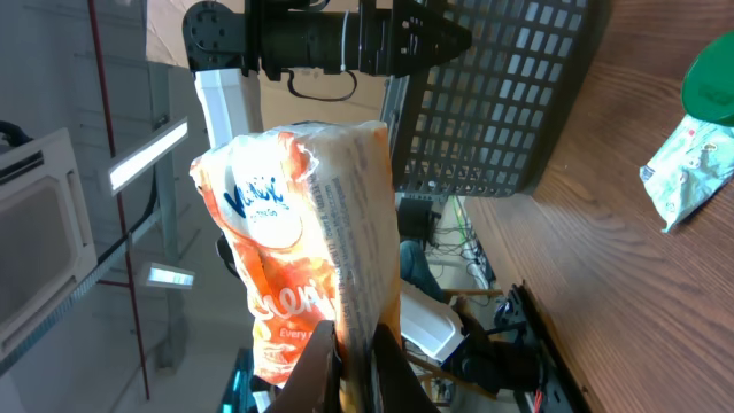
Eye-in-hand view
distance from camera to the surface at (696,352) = 33.8cm
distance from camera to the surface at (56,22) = 258.3cm
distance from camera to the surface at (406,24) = 32.1cm
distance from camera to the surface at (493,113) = 57.4cm
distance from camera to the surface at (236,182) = 9.4cm
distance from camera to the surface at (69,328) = 287.5cm
